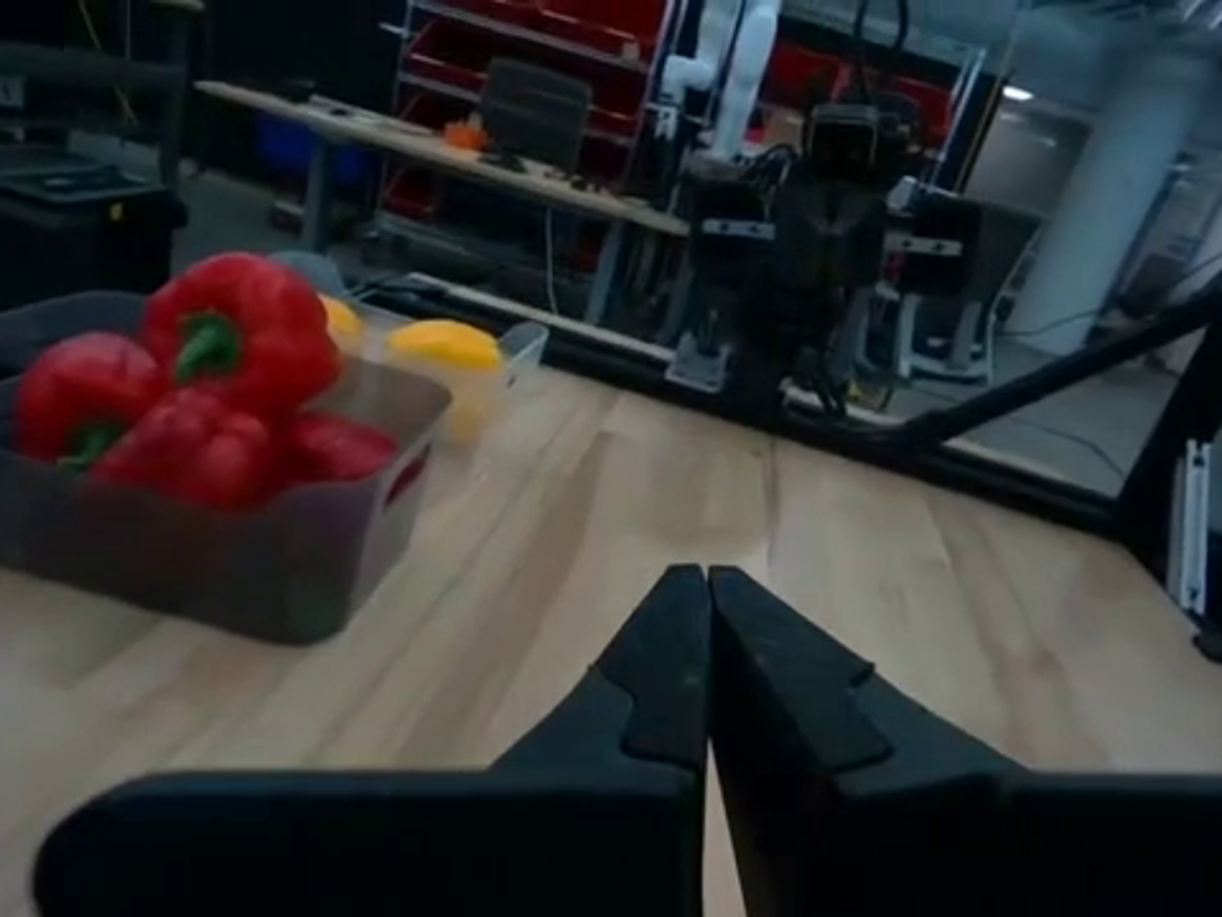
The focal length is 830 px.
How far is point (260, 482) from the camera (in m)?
0.343
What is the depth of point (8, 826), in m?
0.243
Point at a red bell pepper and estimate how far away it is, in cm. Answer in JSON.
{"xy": [235, 322], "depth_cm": 35.3}
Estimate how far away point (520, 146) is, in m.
3.207
